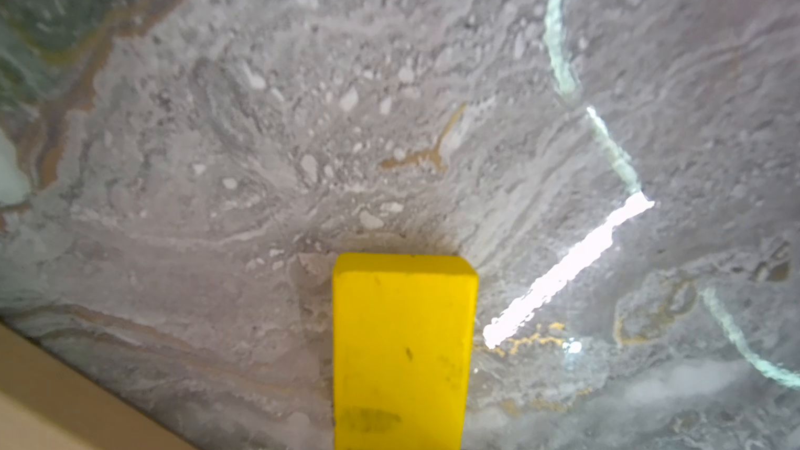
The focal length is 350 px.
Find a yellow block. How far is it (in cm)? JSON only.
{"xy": [404, 299], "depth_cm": 7.1}
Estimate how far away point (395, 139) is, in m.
0.075
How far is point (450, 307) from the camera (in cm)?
7.2
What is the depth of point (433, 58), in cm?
7.0
